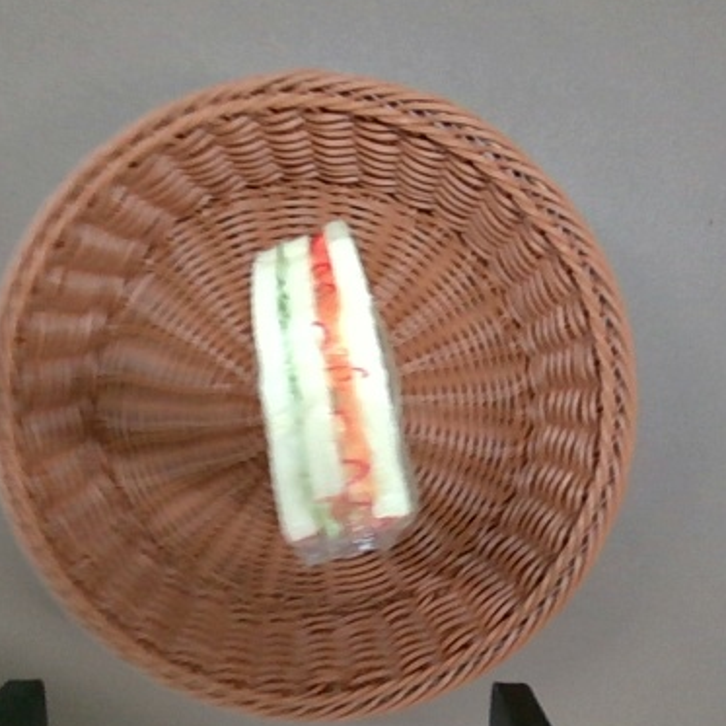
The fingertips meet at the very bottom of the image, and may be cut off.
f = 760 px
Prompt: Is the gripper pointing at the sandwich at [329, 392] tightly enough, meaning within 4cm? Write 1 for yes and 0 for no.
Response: 0

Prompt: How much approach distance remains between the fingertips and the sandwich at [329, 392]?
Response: 5in.

